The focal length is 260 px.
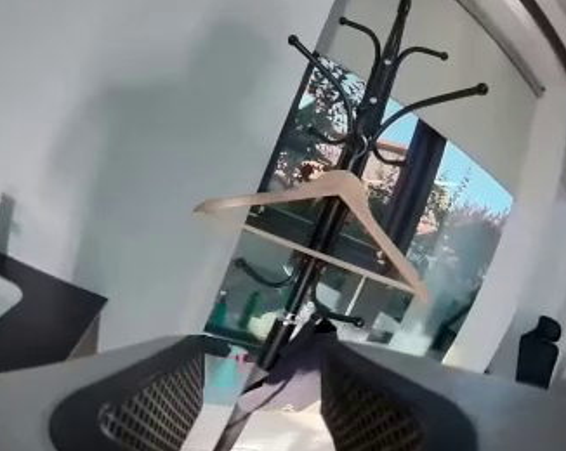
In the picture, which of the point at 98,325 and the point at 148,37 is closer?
the point at 148,37

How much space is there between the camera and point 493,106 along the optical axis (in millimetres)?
1140

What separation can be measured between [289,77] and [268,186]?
376 mm

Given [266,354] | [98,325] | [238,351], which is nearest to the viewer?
[266,354]

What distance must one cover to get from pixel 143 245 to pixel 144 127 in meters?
0.31

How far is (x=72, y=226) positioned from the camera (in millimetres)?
574

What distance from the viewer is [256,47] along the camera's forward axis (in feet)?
2.00

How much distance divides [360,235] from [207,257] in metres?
0.70

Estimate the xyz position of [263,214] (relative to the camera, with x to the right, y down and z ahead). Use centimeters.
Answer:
(-7.3, -4.1, 96.0)

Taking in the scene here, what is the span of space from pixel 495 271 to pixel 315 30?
162.5 cm

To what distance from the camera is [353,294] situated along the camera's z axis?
1235mm

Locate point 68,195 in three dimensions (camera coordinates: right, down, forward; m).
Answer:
(-0.558, -0.072, 0.554)

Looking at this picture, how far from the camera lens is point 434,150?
109.8cm

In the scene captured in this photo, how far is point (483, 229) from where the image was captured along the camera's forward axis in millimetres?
1337

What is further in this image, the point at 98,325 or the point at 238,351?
the point at 238,351

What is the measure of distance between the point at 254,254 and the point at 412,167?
835mm

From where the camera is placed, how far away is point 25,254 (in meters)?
0.54

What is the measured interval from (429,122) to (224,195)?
939 mm

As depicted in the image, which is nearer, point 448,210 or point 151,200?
point 151,200

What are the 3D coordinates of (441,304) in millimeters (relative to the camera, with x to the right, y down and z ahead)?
(899, 454, 1356)

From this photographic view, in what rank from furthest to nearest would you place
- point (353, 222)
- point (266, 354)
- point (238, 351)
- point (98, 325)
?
point (353, 222) → point (238, 351) → point (98, 325) → point (266, 354)

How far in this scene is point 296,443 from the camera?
996mm

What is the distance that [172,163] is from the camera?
2.032 feet
